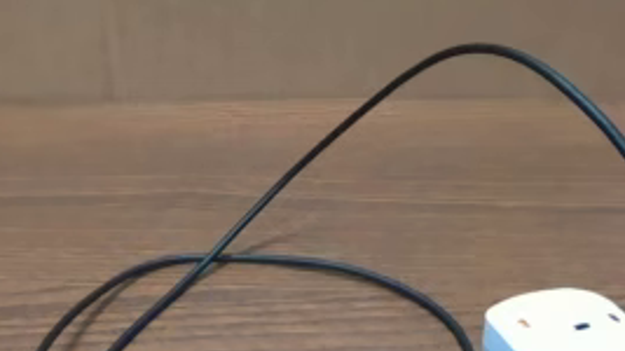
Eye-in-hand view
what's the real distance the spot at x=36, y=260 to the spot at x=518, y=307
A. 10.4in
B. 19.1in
A
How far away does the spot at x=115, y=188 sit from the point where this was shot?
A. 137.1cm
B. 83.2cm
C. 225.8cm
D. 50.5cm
D
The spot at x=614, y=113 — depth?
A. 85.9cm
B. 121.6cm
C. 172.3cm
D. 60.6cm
D
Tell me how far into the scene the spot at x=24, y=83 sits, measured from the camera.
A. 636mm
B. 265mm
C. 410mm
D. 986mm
A
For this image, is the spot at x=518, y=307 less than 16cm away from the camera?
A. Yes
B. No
B
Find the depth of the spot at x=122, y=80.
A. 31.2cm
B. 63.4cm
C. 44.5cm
B
